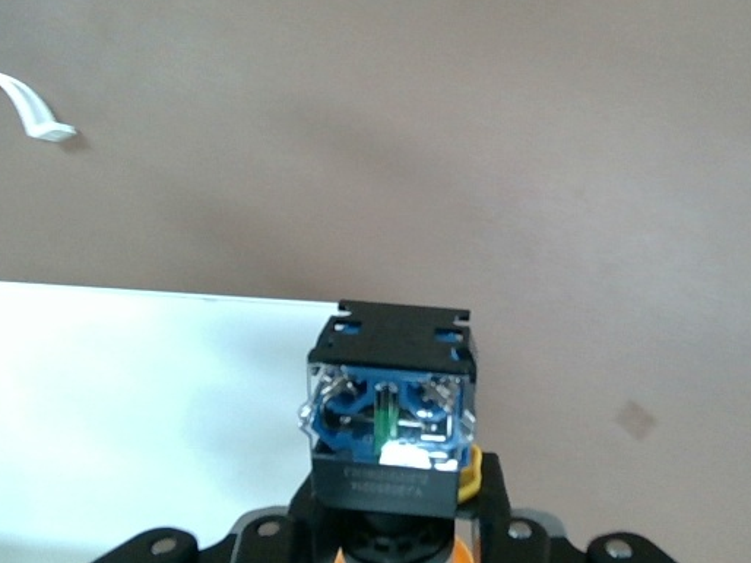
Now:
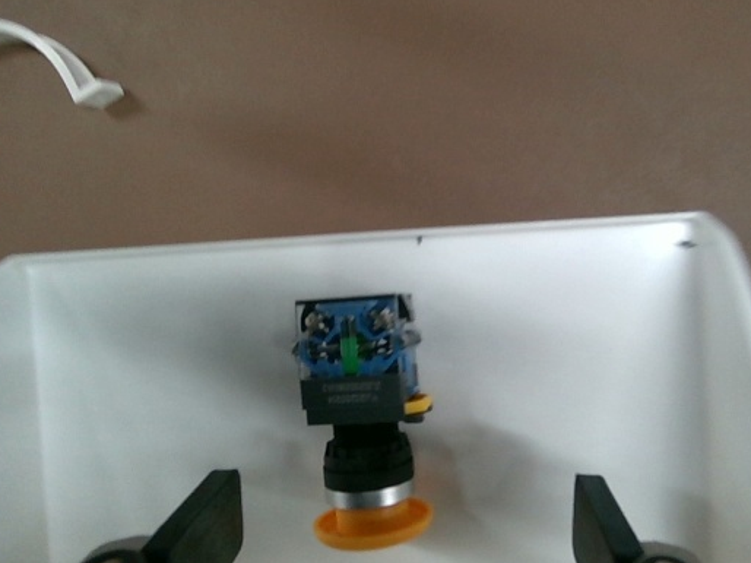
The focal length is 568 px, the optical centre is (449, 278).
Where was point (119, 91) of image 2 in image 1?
[72, 132]
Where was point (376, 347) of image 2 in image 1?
moved
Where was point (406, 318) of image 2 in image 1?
moved
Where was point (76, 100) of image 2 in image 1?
[30, 133]
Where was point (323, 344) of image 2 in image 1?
moved
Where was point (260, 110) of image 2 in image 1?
[182, 160]
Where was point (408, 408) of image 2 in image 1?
moved
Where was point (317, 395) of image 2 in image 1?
moved
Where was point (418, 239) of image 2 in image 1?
[209, 299]
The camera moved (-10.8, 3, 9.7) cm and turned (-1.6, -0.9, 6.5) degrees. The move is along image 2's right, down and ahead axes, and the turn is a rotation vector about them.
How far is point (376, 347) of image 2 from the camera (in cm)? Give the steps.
Match in image 1: it moved, so can't triangulate
Depth ≈ 19.4 cm
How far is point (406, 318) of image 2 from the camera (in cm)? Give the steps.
Match in image 1: it moved, so can't triangulate
Depth ≈ 20.2 cm
